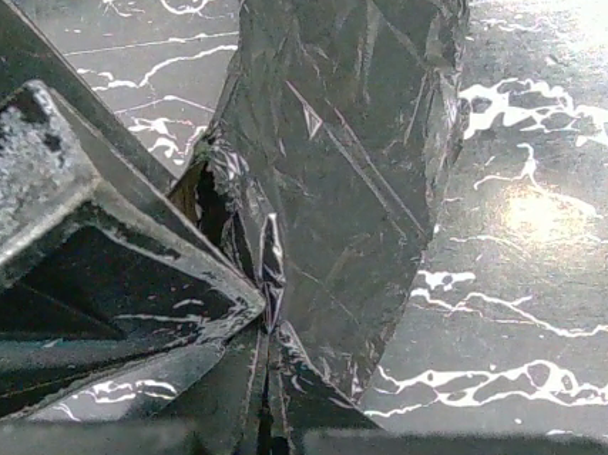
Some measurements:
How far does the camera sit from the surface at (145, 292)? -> 3.5 inches.
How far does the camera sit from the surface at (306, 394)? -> 3.4 inches.
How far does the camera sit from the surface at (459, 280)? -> 12.5 inches.
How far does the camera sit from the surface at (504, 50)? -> 10.9 inches.
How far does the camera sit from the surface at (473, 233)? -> 12.1 inches.
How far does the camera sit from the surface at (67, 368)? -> 3.7 inches.
